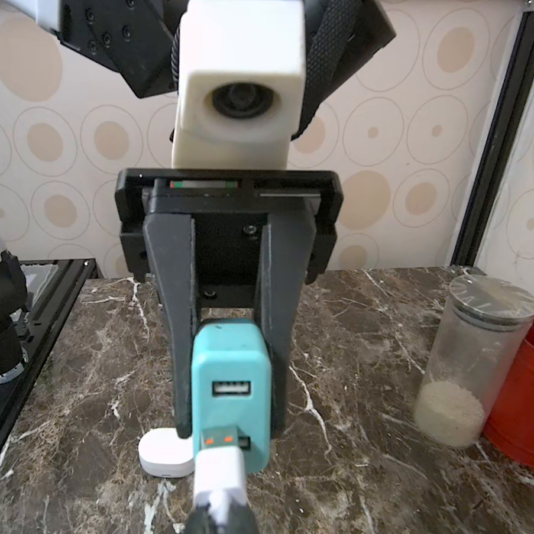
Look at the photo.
- What would a ruler say the jar located at (491, 310) is, lengthwise, in centimetres?
- 16.1 cm
